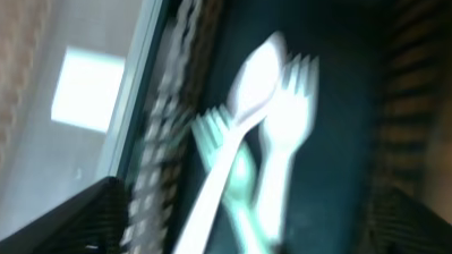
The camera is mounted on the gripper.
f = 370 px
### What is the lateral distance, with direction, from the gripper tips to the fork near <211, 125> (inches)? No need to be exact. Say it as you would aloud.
one inch to the left

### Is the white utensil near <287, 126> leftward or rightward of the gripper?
right

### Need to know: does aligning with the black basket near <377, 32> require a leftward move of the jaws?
no

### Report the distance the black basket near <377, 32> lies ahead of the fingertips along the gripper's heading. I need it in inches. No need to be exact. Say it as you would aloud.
six inches

